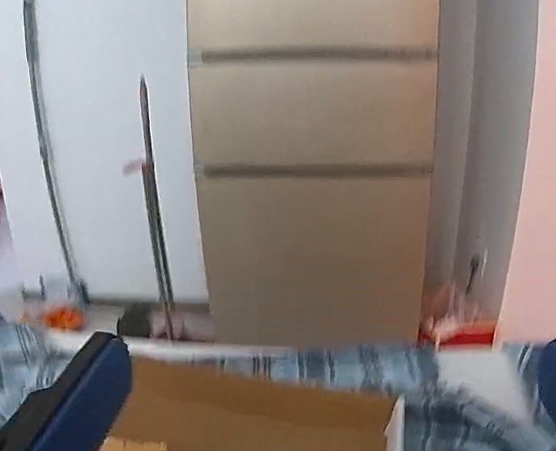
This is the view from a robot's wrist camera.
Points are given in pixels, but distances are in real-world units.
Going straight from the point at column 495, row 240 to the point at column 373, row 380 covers 41 inches.
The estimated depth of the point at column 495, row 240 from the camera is 51 inches.
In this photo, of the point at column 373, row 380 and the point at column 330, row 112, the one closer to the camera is the point at column 373, row 380.
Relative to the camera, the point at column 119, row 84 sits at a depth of 60 inches.
